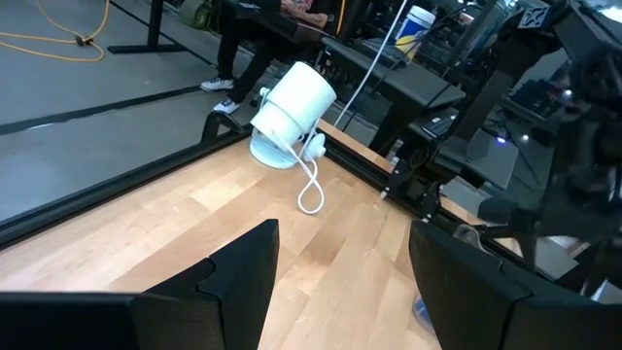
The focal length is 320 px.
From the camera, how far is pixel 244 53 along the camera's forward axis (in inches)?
126.34

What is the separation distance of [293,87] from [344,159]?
0.789ft

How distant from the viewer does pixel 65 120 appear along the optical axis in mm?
1702

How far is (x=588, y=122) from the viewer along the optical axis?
340 millimetres

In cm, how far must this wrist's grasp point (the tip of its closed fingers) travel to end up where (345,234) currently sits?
46.1

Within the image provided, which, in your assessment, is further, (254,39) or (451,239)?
(254,39)

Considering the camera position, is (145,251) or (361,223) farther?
(361,223)

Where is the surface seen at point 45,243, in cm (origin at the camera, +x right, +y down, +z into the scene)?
(-29.2, 7.1, 33.8)

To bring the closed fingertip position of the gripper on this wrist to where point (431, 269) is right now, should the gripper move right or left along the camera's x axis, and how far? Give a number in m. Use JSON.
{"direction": "right", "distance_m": 0.023}

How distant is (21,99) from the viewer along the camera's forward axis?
168.2cm

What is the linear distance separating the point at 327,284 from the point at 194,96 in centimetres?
233.7

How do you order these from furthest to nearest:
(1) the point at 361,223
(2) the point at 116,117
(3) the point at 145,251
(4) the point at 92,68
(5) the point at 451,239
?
(4) the point at 92,68, (2) the point at 116,117, (1) the point at 361,223, (3) the point at 145,251, (5) the point at 451,239

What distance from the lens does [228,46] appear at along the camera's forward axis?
2.448 m

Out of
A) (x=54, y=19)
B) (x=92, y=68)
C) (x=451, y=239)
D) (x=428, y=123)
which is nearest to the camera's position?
(x=451, y=239)

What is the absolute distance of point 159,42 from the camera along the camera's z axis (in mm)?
2973

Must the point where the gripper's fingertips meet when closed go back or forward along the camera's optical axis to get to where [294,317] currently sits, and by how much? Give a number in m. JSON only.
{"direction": "forward", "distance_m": 0.286}

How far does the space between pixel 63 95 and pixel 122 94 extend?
12.87 inches

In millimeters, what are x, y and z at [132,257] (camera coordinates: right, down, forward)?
(-214, 93, 368)

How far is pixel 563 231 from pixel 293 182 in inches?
16.59

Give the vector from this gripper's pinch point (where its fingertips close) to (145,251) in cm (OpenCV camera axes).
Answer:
(-21.5, 6.9, 27.0)

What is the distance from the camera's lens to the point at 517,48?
53.1 cm

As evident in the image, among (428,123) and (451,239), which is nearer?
(451,239)

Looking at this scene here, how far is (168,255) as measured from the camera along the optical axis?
389 millimetres

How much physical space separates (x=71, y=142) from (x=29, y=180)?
0.319 meters

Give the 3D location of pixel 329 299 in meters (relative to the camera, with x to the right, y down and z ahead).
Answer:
(0.022, 0.170, 0.438)

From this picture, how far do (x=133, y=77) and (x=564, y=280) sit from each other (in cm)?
266.5

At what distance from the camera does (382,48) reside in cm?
110.1
